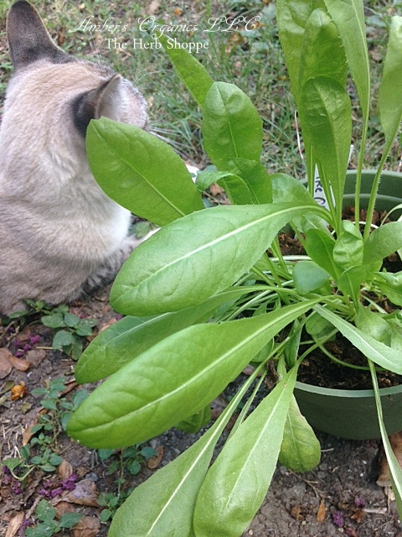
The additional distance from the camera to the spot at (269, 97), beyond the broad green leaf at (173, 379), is 57 centimetres.
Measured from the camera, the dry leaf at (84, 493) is 88 centimetres away.
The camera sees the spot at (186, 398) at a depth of 60 centimetres.
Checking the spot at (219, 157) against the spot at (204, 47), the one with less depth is the spot at (219, 157).
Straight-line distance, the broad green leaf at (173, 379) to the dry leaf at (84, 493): 34 centimetres.
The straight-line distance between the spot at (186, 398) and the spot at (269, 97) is 65 centimetres.
